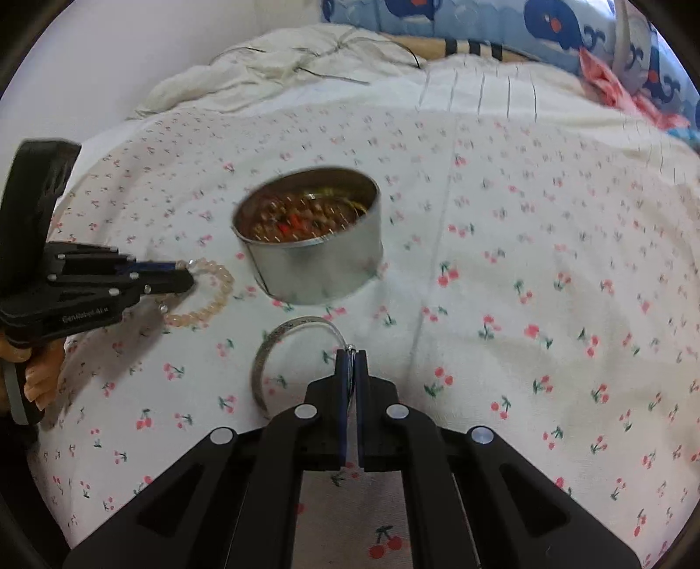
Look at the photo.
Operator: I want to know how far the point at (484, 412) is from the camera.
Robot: 105 mm
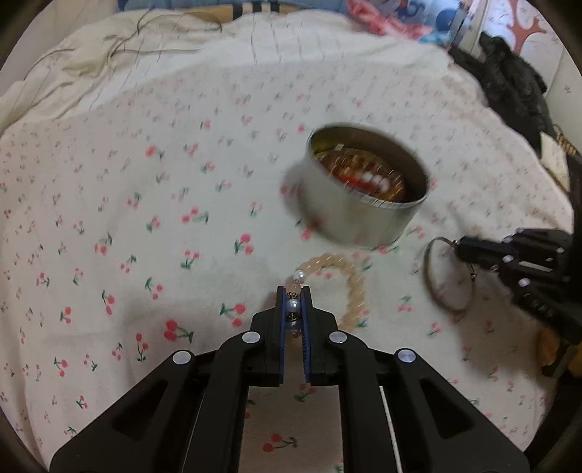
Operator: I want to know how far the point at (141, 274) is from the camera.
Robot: 120 mm
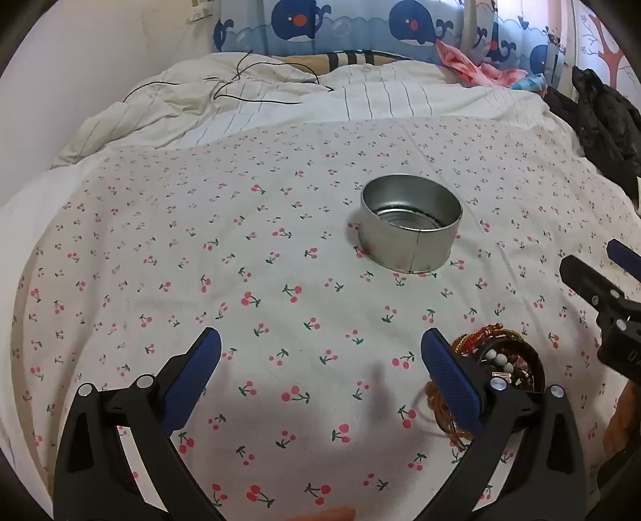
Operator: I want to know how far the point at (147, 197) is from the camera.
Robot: 322 mm
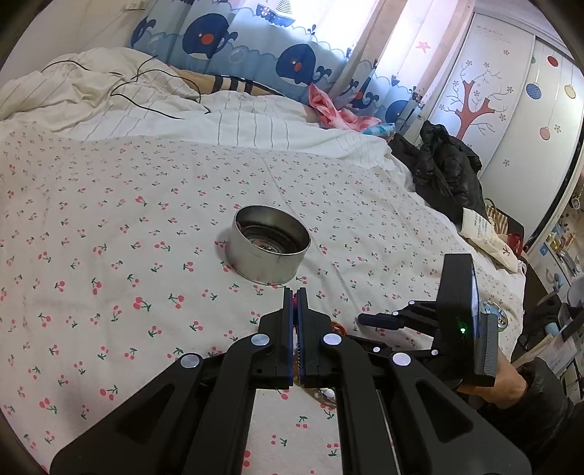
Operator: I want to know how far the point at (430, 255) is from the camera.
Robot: 439 mm
